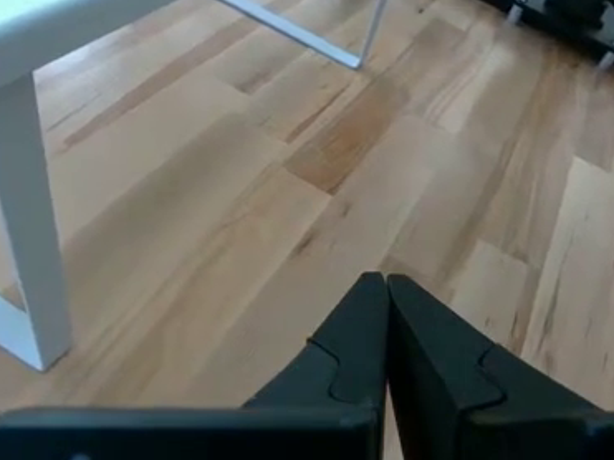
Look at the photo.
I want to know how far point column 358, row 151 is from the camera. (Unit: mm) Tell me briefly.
352 mm.
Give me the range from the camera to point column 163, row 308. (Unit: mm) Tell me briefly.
It's 250 mm away.
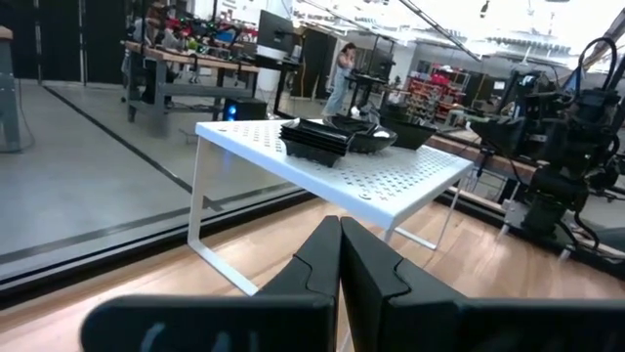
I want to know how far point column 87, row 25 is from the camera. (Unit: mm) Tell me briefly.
3910 mm.
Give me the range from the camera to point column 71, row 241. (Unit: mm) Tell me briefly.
It's 1581 mm away.
